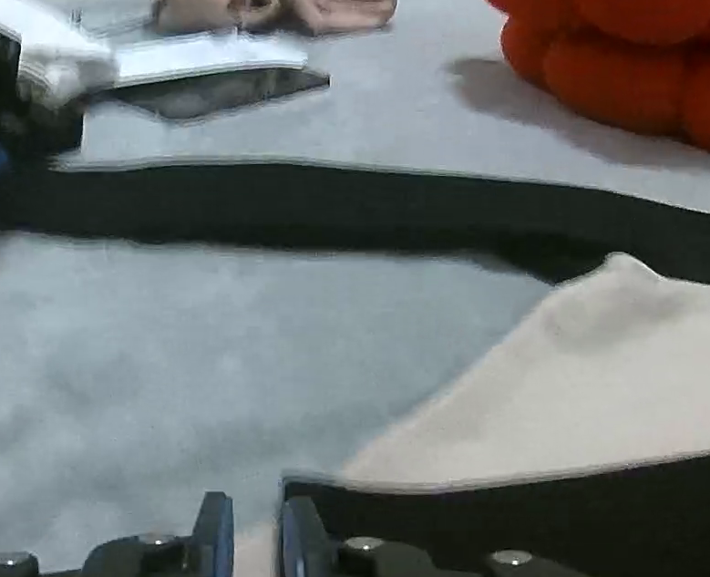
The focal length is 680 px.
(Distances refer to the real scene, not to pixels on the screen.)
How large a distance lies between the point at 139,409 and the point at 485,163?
0.306m

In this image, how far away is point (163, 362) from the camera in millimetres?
258

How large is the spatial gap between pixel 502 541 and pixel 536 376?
3.41 inches

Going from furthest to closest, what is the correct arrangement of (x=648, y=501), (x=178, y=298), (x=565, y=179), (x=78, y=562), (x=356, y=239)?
(x=565, y=179)
(x=356, y=239)
(x=178, y=298)
(x=648, y=501)
(x=78, y=562)

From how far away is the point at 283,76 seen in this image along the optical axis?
60.6 centimetres

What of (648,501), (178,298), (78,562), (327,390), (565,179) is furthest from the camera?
(565,179)

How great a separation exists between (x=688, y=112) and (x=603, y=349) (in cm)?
35.1

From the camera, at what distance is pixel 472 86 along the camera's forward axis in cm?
62.4

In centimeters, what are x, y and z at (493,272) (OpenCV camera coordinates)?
(6.8, -0.9, 32.8)

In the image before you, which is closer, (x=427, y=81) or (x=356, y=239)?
(x=356, y=239)

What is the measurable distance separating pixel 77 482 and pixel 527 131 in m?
0.434

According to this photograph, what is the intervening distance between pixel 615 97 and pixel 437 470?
1.449 ft

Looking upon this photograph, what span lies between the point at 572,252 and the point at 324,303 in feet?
0.421

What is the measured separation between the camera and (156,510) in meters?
0.195

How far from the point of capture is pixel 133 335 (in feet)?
0.896

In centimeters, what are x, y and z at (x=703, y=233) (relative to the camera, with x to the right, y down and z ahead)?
(21.0, -3.6, 36.7)

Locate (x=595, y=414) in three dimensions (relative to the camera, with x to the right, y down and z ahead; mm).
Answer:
(91, 45, 240)

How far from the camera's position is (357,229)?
339 millimetres

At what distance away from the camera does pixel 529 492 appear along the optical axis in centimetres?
20.4

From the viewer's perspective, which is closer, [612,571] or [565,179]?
[612,571]

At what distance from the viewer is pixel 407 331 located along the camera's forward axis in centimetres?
28.3

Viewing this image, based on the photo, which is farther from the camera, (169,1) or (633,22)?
(169,1)

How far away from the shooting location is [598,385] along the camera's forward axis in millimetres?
254
